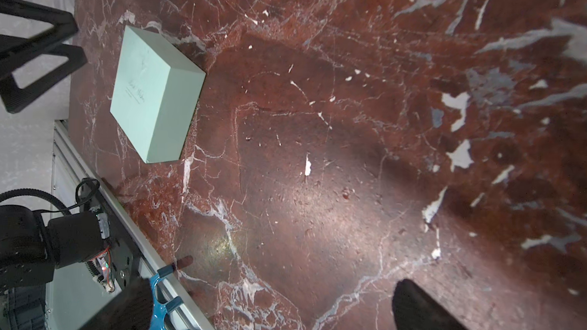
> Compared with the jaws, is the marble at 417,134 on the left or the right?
right
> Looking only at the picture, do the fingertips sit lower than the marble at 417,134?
yes
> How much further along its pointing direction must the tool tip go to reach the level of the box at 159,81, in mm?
154 millimeters
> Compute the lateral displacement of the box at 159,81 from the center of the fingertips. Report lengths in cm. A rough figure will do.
10 centimeters to the left
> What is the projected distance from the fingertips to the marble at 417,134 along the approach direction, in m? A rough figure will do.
0.06 meters
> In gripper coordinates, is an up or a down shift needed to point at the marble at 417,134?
up
